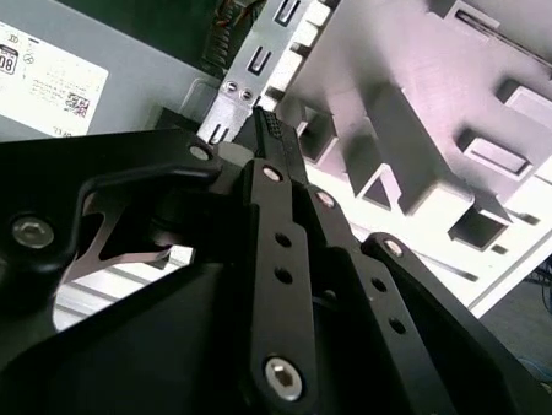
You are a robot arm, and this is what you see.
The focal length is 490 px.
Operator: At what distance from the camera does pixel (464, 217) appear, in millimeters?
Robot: 442
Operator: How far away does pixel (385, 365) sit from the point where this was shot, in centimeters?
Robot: 8
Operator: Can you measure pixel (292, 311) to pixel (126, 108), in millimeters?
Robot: 158
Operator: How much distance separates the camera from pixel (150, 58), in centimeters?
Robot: 20
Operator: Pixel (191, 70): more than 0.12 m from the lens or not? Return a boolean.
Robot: True
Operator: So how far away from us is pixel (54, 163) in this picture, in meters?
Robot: 0.09
